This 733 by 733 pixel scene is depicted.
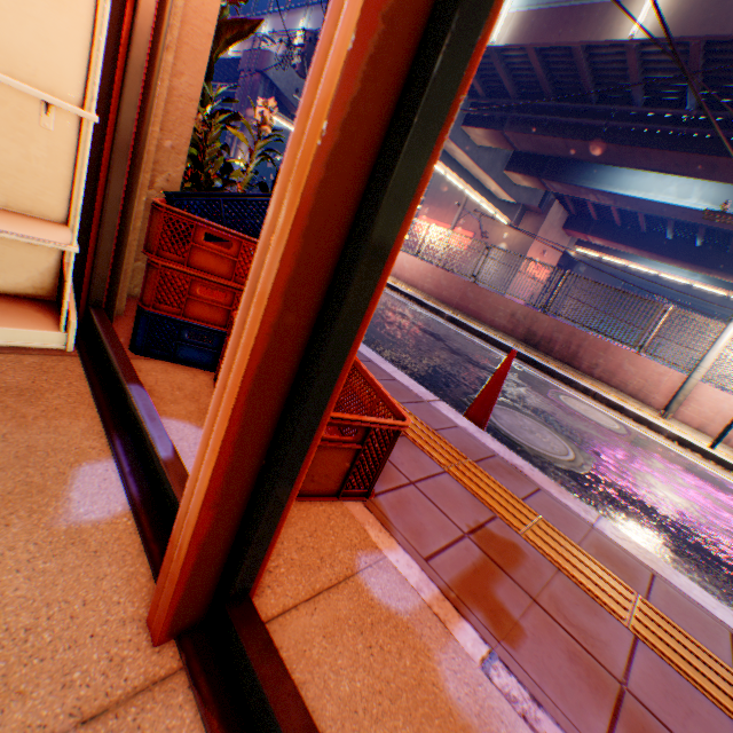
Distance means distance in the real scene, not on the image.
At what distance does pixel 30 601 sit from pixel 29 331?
1.27 meters

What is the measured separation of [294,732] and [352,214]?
3.11 feet

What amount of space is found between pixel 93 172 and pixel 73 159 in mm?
84

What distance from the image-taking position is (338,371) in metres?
0.70

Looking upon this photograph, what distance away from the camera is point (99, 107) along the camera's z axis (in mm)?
1653

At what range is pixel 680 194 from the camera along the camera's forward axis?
17109mm

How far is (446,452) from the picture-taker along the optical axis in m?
2.31

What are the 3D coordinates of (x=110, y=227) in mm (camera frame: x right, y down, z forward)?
(-1277, -694, 1828)

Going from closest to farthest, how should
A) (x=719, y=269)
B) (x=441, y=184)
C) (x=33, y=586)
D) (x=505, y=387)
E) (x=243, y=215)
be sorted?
(x=33, y=586) < (x=243, y=215) < (x=505, y=387) < (x=719, y=269) < (x=441, y=184)

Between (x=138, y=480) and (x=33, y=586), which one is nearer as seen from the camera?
(x=33, y=586)

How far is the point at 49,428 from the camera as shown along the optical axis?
128 cm

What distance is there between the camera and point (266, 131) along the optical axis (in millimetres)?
2678

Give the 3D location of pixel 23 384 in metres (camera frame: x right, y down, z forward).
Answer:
(-1.33, 0.07, 1.42)

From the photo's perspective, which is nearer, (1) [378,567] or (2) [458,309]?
(1) [378,567]

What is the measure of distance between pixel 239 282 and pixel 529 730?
2038mm

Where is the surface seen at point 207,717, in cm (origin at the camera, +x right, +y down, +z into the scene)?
(-33, 73, 76)

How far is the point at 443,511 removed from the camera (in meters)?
1.75

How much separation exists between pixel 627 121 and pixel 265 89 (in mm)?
22368

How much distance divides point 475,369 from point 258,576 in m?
5.50

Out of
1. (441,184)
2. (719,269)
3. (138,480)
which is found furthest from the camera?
(441,184)

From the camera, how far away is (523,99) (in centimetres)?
1680

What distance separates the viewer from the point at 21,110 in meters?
1.54

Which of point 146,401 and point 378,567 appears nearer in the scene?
point 378,567
